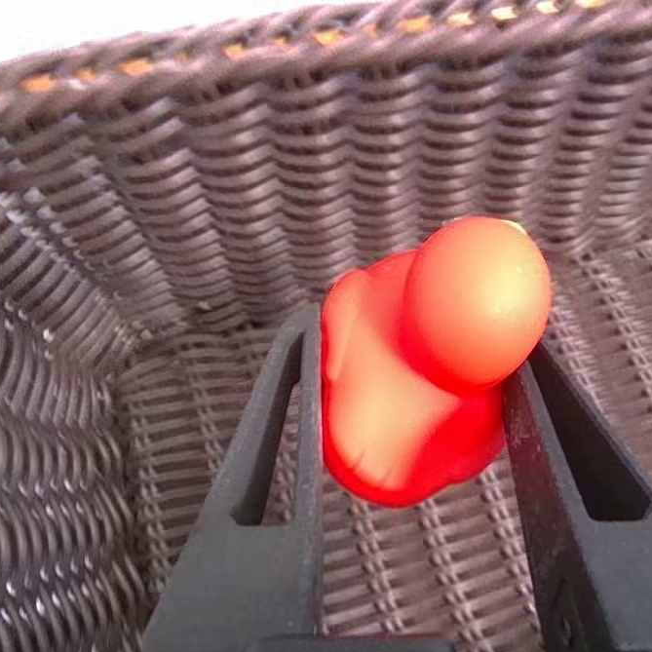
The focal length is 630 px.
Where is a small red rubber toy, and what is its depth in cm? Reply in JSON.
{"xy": [439, 352], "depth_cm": 9.4}
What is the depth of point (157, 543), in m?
0.190
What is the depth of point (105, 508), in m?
0.183
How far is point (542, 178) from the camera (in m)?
0.188
